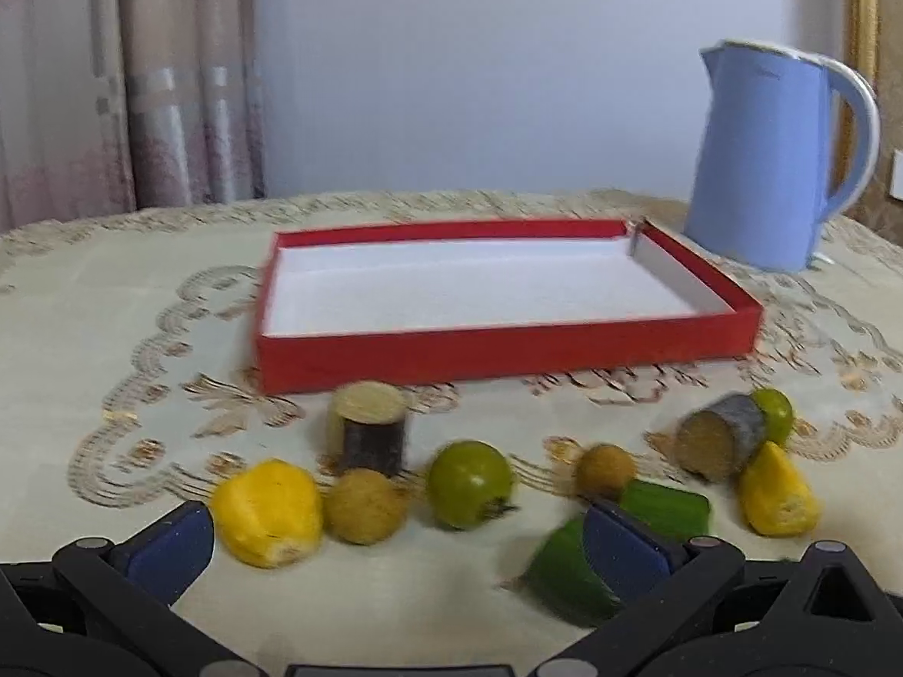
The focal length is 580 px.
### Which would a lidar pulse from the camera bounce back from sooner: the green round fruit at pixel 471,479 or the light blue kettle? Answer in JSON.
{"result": "the green round fruit"}

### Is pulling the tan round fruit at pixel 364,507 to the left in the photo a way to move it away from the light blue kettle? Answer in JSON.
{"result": "yes"}

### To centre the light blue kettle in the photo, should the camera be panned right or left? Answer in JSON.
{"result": "right"}

